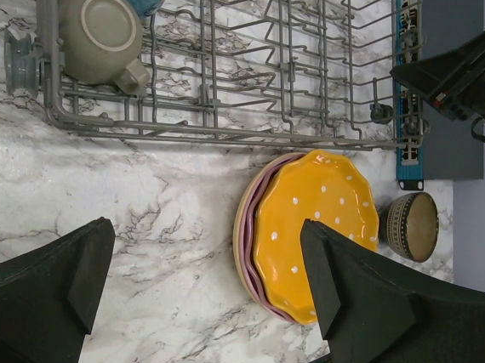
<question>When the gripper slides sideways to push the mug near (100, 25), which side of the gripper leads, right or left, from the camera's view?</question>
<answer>left</answer>
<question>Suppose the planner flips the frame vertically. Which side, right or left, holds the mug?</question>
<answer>left</answer>
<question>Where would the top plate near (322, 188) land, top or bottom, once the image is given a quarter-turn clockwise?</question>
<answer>bottom</answer>
